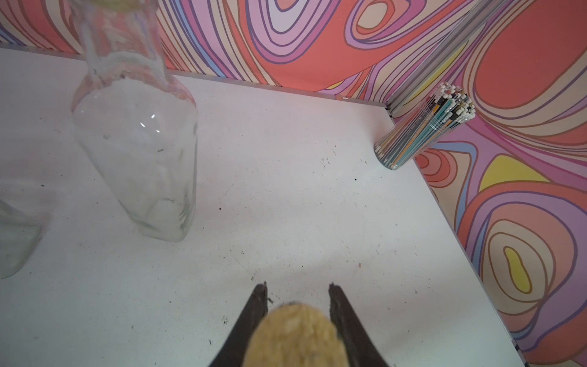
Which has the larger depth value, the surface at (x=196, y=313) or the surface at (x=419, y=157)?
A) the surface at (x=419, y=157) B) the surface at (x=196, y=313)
A) the surface at (x=419, y=157)
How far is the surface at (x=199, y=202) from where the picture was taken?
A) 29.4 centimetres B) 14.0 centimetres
A) 29.4 centimetres
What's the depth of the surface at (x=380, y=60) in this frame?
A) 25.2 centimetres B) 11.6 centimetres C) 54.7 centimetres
C) 54.7 centimetres
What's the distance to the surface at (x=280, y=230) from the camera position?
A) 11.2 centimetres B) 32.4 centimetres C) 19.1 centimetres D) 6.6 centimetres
B) 32.4 centimetres
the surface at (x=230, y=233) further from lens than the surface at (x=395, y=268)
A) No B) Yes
A) No
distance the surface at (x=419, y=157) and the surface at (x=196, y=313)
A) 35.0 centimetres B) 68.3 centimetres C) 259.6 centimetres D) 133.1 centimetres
B) 68.3 centimetres
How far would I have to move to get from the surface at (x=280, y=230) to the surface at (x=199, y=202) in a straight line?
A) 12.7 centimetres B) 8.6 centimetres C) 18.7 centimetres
A) 12.7 centimetres
